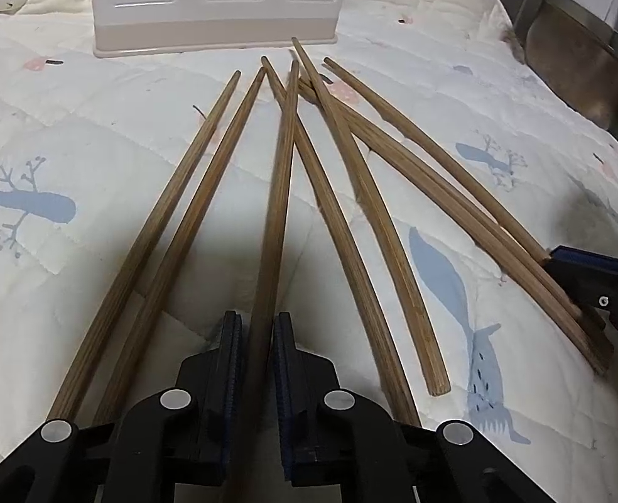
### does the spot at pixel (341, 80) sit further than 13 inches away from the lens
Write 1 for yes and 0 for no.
0

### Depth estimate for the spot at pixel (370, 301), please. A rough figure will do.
6 inches.

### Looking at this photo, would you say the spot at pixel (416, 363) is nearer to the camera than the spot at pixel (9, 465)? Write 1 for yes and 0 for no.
0

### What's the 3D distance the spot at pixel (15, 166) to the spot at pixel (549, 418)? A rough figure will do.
10 inches.

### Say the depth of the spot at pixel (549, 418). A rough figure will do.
5 inches.

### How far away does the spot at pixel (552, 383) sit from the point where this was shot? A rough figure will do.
5 inches.

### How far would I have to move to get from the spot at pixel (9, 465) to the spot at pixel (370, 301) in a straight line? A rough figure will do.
5 inches.

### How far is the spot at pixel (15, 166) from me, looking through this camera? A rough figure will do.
6 inches.

